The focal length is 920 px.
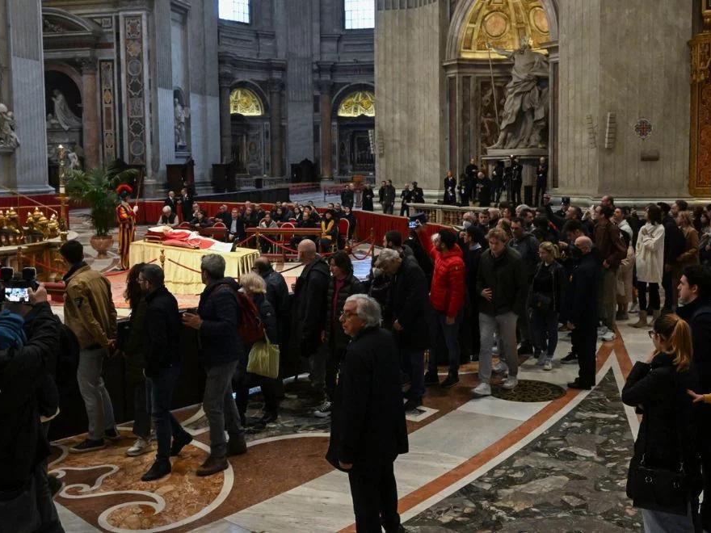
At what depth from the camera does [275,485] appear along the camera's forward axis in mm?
6840

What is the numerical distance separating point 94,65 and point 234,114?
1142cm

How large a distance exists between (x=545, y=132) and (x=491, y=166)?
1910mm

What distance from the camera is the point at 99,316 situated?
7563mm

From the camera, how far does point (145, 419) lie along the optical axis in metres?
7.64

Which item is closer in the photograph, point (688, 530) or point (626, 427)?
point (688, 530)

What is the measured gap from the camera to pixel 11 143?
31281mm

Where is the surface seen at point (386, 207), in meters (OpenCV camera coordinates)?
(0.92, -1.72, 27.18)

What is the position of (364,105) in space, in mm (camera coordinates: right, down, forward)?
(524, -9058, 51905)

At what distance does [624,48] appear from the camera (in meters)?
20.1

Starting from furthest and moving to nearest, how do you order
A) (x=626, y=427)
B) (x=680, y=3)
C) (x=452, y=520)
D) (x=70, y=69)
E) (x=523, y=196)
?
(x=70, y=69), (x=523, y=196), (x=680, y=3), (x=626, y=427), (x=452, y=520)

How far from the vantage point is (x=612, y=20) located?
20.1 m

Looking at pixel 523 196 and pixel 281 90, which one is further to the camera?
pixel 281 90

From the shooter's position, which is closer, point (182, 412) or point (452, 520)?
point (452, 520)

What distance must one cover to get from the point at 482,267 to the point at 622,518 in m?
3.70

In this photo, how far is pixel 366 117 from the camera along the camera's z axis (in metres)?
51.6

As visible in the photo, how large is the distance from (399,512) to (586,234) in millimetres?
6692

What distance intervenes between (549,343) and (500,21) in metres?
18.6

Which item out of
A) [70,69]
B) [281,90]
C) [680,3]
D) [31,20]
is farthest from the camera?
[281,90]

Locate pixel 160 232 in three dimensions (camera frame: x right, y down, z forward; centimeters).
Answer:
(-340, -58, 1617)

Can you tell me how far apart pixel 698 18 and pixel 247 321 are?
15708mm

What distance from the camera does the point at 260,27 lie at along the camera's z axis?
4988 centimetres

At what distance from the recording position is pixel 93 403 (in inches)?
304
